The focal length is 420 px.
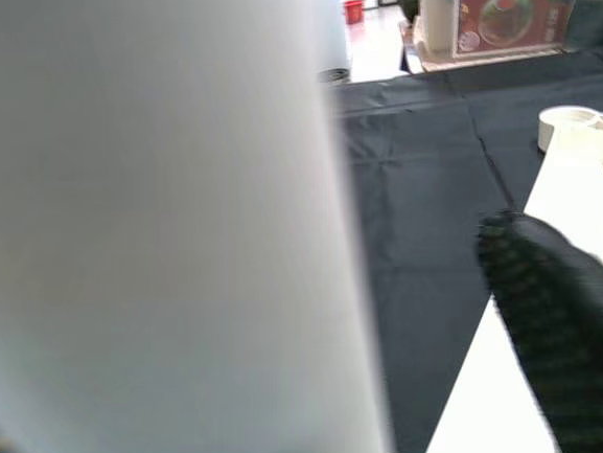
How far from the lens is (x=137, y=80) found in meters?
0.044

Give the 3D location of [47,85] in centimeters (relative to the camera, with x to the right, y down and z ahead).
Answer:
(-2.6, -1.4, 4.3)

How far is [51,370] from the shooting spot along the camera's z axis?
54 mm

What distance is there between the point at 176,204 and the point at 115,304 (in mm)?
15

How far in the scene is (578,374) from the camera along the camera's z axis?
6.5 cm

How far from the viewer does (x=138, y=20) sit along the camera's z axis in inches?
1.66

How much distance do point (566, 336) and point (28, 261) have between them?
7.7cm

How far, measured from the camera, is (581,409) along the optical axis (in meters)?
0.065

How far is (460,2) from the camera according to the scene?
30.67 inches

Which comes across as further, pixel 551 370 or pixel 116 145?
pixel 551 370

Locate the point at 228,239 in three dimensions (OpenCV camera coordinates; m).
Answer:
(-0.009, 0.001, 0.050)

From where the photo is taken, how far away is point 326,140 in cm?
5.3

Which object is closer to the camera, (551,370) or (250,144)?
(250,144)

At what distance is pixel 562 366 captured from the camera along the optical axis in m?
0.067

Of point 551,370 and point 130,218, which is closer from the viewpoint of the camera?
point 130,218

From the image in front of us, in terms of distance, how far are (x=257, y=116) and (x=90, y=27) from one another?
1.9 cm

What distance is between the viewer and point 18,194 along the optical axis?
0.150ft

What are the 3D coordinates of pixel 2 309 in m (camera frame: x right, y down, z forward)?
(-0.036, 0.010, 0.051)
